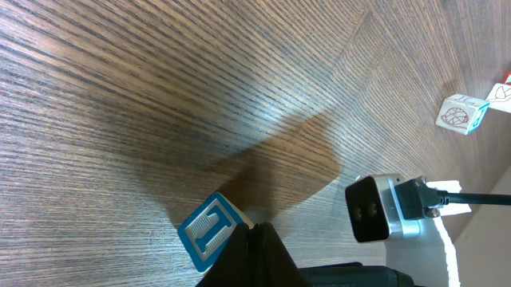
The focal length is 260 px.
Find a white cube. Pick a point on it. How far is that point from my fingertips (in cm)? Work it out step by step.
Where the fingertips would meet: at (253, 235), depth ≈ 9.5 cm
White cube: at (464, 108), depth ≈ 25.2 cm
Forward = object depth − fingertip depth = 25.2 − 9.5 = 15.7 cm
Right of the fingertips ≈ 20.6 cm
Down from the fingertips ≈ -6.9 cm
Total distance = √(forward² + right² + down²) = √(15.7² + 20.6² + (-6.9)²) = 26.8 cm
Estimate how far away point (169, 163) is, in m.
0.115
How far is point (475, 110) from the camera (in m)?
0.245
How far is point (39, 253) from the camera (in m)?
0.099
